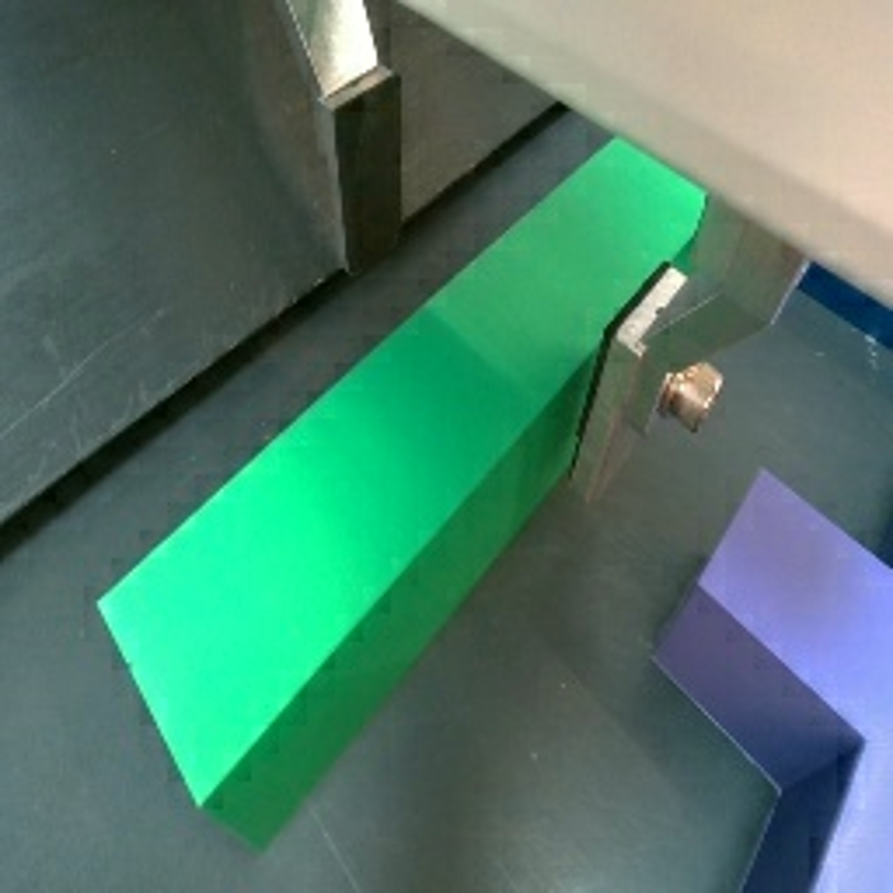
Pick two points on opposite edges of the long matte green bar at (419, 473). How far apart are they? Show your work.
Actual span ≈ 5.2 cm
Edges: (325, 397), (504, 542)
Apparent span = sqrt((504 - 325)^2 + (542 - 397)^2) = 230 px
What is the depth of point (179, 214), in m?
0.158
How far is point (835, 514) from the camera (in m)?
0.151
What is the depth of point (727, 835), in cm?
11.4
